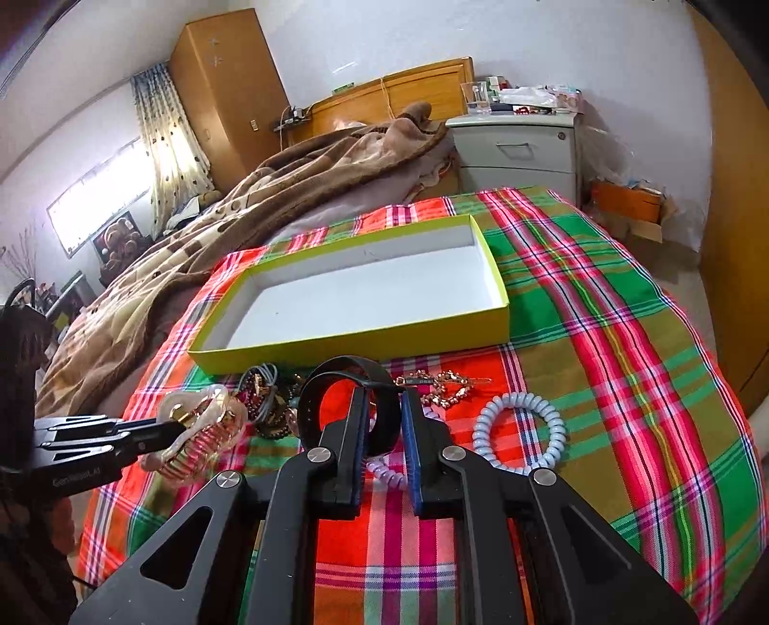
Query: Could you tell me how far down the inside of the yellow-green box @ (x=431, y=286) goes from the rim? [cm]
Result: 3.0
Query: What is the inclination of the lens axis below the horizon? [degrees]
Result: 39
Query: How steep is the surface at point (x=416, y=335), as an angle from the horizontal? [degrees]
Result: 90
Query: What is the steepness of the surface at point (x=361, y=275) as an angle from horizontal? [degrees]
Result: 2
